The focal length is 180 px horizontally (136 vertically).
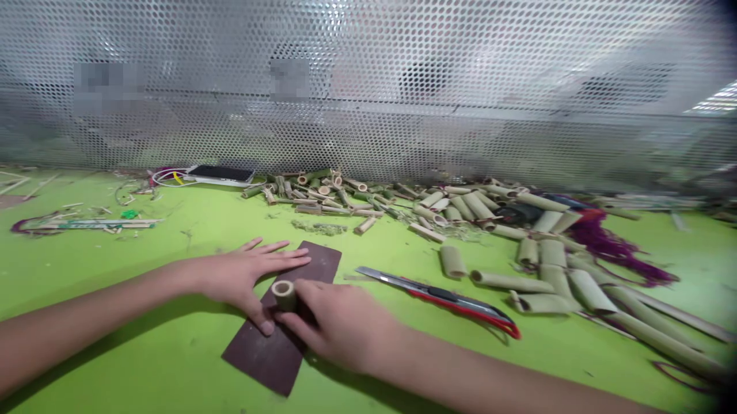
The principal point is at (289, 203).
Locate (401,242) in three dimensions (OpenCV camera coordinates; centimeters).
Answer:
(21.7, 9.9, 35.4)

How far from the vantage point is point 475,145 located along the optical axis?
550 mm

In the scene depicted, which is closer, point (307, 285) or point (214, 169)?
point (307, 285)

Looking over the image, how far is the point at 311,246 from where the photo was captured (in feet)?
1.096

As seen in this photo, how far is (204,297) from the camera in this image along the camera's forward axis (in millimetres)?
206

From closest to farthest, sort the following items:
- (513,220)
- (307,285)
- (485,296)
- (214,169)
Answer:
(307,285) < (485,296) < (513,220) < (214,169)

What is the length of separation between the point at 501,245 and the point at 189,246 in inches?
23.34

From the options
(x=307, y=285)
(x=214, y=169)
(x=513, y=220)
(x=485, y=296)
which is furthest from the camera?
(x=214, y=169)

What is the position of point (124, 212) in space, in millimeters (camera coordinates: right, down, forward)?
(-343, 24, 382)

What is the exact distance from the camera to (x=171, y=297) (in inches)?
7.35

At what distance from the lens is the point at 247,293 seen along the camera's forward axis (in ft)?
0.721

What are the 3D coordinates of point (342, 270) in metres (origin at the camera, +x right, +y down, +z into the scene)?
(0.085, 0.141, 0.292)

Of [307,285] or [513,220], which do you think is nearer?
[307,285]

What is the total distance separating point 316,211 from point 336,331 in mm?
282

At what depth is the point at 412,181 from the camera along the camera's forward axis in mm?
632

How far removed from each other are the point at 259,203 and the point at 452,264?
0.391m

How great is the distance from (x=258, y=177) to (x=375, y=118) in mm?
433

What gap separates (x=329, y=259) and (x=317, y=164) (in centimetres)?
38.4

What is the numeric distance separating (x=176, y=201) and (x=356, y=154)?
546 mm

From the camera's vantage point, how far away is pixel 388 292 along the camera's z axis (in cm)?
25.9

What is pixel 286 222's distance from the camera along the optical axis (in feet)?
1.281

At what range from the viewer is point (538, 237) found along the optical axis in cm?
35.8

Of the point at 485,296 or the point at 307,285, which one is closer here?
the point at 307,285
